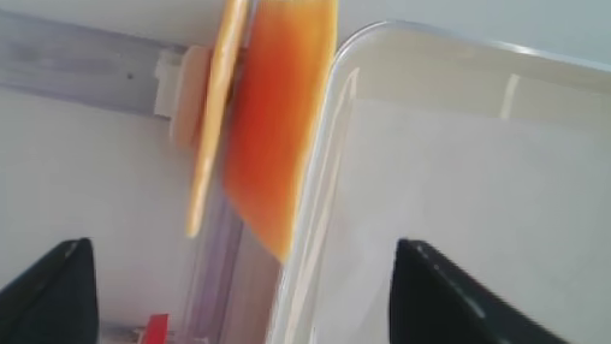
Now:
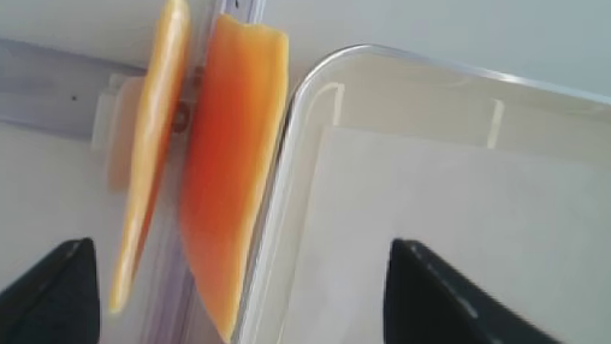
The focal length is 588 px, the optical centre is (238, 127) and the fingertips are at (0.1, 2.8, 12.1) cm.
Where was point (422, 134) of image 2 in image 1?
[443, 104]
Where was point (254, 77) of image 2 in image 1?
[305, 36]
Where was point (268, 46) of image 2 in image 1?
[318, 9]
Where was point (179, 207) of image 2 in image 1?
[226, 174]
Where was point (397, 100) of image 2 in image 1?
[420, 72]
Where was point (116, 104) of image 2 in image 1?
[179, 69]
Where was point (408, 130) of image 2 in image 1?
[430, 101]
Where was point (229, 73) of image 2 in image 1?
[275, 44]
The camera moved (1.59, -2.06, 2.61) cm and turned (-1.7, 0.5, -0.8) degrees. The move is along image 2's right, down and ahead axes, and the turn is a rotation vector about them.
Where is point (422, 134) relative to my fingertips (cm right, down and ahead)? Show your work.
Same point in image 1: (443, 104)
Lens distortion: small
Without the rotation = (443, 104) rotated by (1.7, -0.5, 0.8) degrees = (438, 89)
Parallax in y = 89 - 134 = -45 px
Pixels from centre = 89 - 127 = -38 px
Depth = (focal length * move down - pixels from centre * move ahead) / parallax = (588 * (-2.06) - (-38) * 2.61) / (-45) = (-1211.28 - (-99.18)) / (-45) = -1112.1 / (-45) = 24.7 cm
Right of the camera = (x - centre x) * depth / focal length = (422 - 238) * 24.7 / 588 = 7.7 cm
Down from the camera = (y - centre y) * depth / focal length = (134 - 127) * 24.7 / 588 = 0.3 cm
Offset = (right, down, depth) - fingertips = (7.7, 0.3, 24.7) - (0.1, 2.8, 12.1) = (7.6, -2.5, 12.6) cm
Between the fingers? no
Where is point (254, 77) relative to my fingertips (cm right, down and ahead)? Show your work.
Same point in image 1: (305, 36)
Lens distortion: small
Without the rotation = (305, 36) rotated by (1.7, -0.5, 0.8) degrees = (302, 19)
Parallax in y = 19 - 77 = -58 px
Pixels from centre = 19 - 127 = -108 px
Depth = (focal length * move down - pixels from centre * move ahead) / parallax = (588 * (-2.06) - (-108) * 2.61) / (-58) = (-1211.28 - (-281.88)) / (-58) = -929.4 / (-58) = 16.0 cm
Right of the camera = (x - centre x) * depth / focal length = (254 - 238) * 16.0 / 588 = 0.4 cm
Down from the camera = (y - centre y) * depth / focal length = (77 - 127) * 16.0 / 588 = -1.4 cm
Offset = (right, down, depth) - fingertips = (0.4, -1.4, 16.0) - (0.1, 2.8, 12.1) = (0.3, -4.2, 3.9) cm
Between the fingers? no
